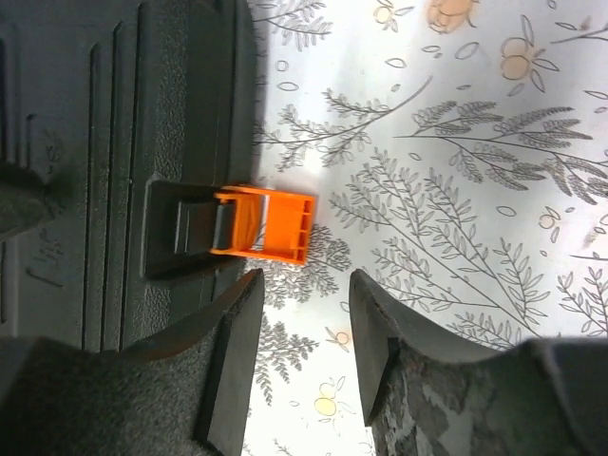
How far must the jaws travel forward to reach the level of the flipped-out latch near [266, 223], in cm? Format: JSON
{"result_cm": 4.9}

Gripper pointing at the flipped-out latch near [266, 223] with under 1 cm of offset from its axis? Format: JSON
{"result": false}

